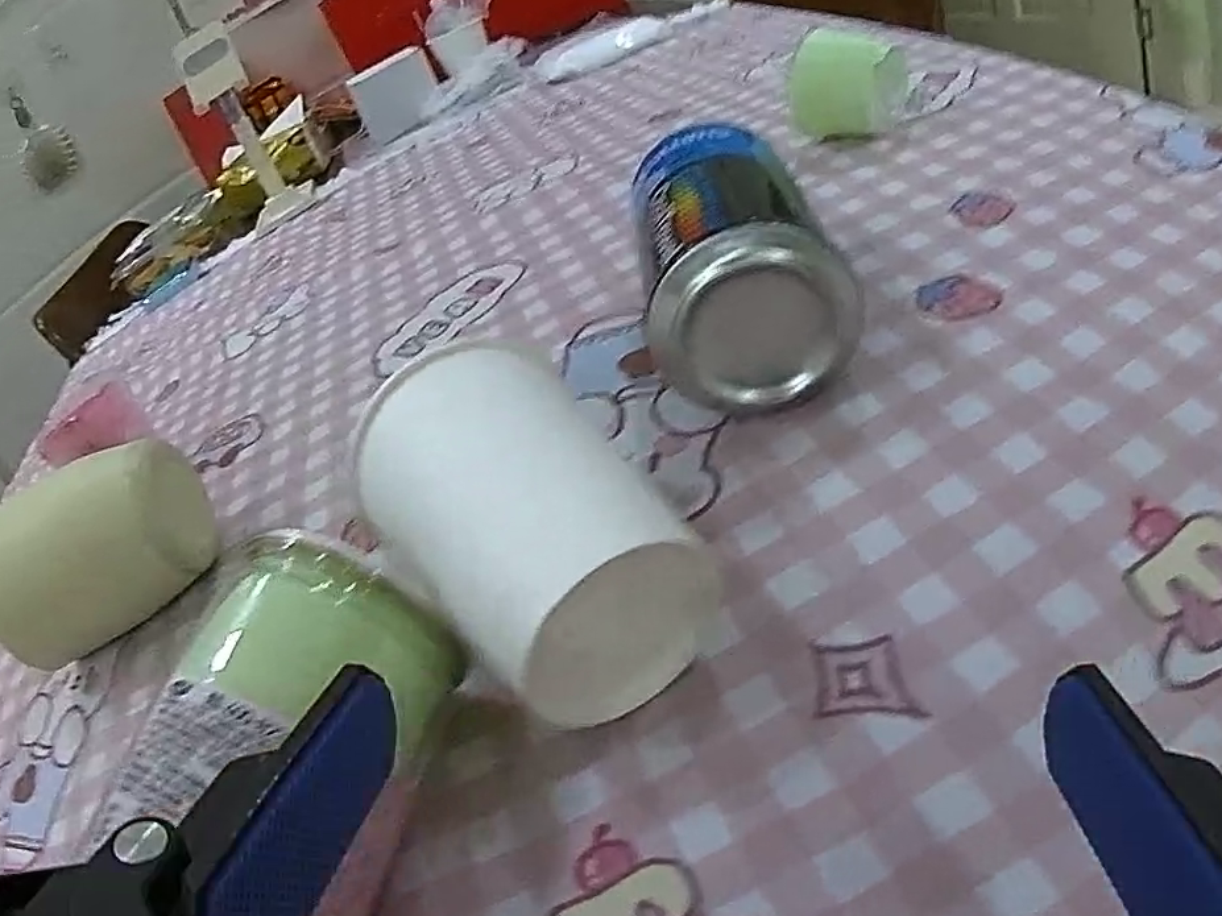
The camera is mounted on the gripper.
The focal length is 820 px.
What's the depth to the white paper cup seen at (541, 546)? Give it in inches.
Approximately 6.4 inches.

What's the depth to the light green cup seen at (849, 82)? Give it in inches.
Approximately 14.6 inches.

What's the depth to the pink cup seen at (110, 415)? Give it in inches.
Approximately 13.2 inches.

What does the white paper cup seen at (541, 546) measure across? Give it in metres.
Approximately 0.055 metres.

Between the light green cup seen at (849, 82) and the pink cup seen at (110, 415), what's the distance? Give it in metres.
Approximately 0.413 metres.

